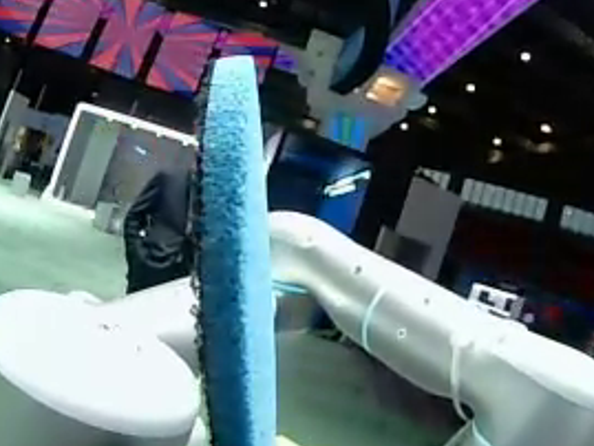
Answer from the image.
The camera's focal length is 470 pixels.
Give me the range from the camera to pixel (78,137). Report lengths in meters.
It's 6.785 m away.
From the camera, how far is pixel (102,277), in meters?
Pixel (102,277) sits about 4.950 m away.
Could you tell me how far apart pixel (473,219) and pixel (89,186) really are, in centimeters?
Roughly 581.5 cm.
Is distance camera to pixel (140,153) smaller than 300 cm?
no
